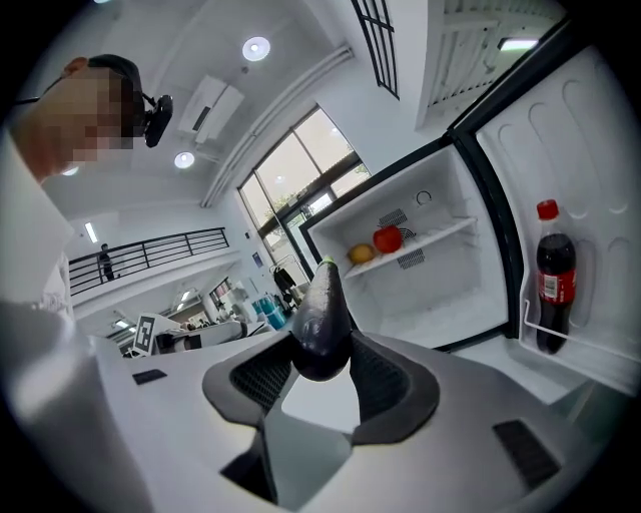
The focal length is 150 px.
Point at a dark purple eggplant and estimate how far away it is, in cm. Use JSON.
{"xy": [322, 330], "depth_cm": 9.5}
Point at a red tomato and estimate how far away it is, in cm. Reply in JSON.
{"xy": [388, 239], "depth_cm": 37.0}
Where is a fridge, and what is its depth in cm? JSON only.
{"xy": [433, 286], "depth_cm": 44.3}
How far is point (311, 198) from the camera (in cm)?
346.7
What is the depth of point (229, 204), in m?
4.103
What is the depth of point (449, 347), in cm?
27.3
